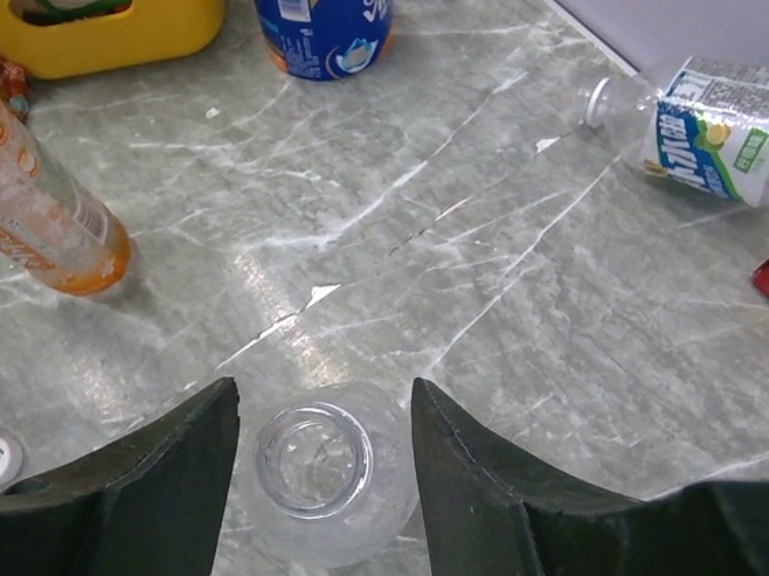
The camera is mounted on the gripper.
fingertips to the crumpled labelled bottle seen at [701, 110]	0.300 m
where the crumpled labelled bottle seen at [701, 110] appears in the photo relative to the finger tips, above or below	above
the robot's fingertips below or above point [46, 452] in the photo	above
